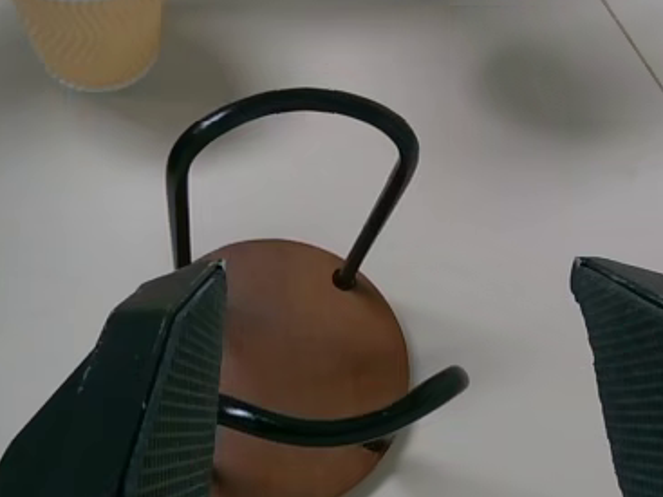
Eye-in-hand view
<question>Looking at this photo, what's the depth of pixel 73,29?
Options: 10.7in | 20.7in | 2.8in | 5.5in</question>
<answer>10.7in</answer>
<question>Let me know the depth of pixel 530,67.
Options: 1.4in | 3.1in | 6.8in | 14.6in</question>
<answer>14.6in</answer>
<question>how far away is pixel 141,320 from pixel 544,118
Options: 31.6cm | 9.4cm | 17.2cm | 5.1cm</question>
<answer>31.6cm</answer>
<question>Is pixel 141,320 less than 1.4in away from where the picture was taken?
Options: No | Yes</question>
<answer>No</answer>
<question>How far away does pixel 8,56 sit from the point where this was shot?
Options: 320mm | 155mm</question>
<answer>320mm</answer>
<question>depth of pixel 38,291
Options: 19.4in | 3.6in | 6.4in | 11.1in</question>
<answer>11.1in</answer>
